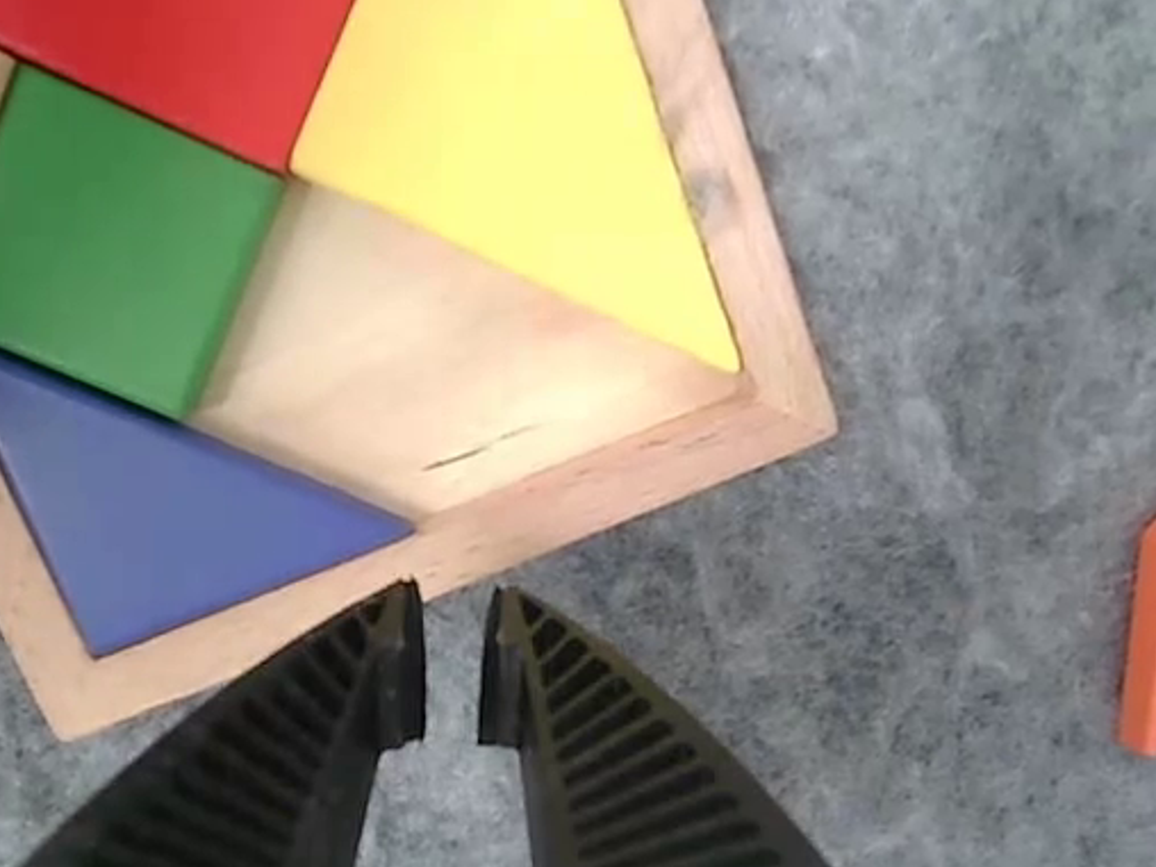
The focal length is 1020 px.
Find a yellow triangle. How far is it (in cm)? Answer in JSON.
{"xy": [485, 108], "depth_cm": 13.8}
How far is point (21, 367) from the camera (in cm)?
13.8
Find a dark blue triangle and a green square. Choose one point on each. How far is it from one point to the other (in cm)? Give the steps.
Dark blue triangle: at (162, 524), depth ≈ 14.2 cm
Green square: at (110, 233), depth ≈ 13.5 cm
Difference in the image plane ≈ 3.9 cm
Depth difference = 14.2 - 13.5 = 0.7 cm
Distance = sqrt(difference in the image plane^2 + depth difference^2) = sqrt(3.9^2 + 0.7^2) = 4.0 cm
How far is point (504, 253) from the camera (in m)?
0.141
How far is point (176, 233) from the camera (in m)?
0.136
